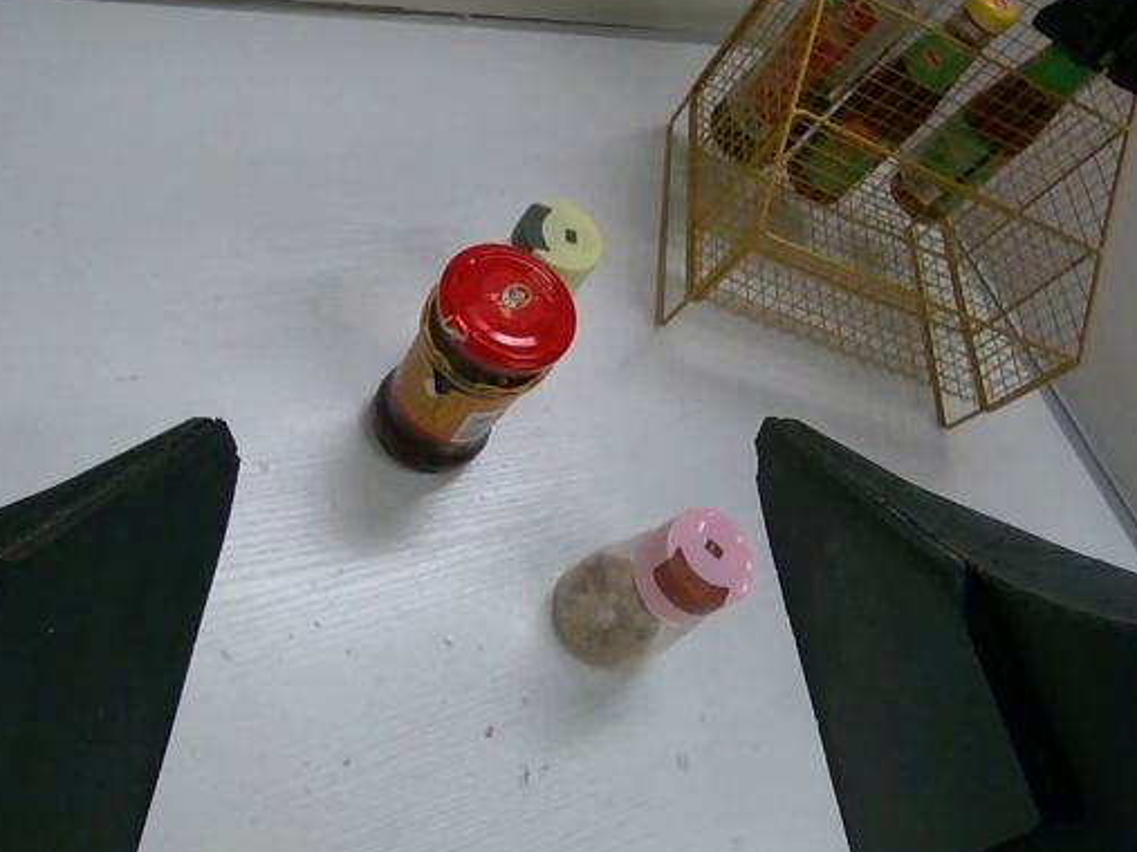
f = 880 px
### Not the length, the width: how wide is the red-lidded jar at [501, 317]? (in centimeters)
It measures about 5 cm.

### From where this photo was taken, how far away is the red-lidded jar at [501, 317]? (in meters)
Approximately 0.38 m.

